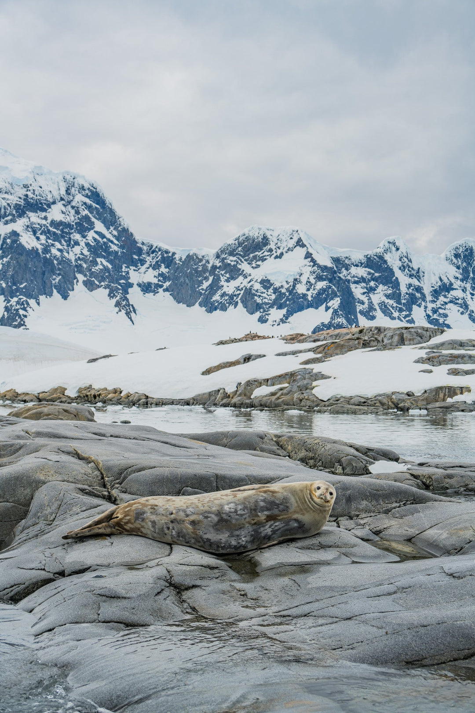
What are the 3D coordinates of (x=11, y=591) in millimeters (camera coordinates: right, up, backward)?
(-2222, -2309, -4820)

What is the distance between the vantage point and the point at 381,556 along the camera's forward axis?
19.8 ft

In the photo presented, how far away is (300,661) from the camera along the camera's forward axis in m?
3.16

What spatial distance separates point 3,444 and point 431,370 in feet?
124

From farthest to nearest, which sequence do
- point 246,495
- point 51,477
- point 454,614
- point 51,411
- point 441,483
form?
point 51,411 → point 441,483 → point 51,477 → point 246,495 → point 454,614

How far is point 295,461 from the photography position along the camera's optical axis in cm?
1401

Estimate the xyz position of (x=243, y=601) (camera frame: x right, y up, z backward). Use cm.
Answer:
(6, -222, -445)

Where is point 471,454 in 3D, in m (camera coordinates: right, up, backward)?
(7.67, -3.21, -16.08)

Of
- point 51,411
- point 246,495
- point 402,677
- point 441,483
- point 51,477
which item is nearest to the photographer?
point 402,677

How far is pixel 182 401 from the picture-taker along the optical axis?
45000mm

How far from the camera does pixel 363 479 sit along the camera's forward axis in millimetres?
8797

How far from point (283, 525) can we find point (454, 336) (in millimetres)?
51204

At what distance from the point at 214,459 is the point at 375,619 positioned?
23.3 ft

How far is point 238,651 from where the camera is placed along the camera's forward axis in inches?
131

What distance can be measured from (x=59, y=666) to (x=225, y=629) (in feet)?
3.98

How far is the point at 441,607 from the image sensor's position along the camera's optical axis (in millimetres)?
3881

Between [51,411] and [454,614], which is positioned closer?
[454,614]

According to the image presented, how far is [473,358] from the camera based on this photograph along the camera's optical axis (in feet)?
140

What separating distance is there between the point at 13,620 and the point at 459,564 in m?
4.14

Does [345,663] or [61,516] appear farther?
[61,516]

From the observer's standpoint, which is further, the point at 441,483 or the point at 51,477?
the point at 441,483

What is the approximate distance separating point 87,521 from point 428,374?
3795cm

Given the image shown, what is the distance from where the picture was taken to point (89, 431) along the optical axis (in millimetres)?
13211
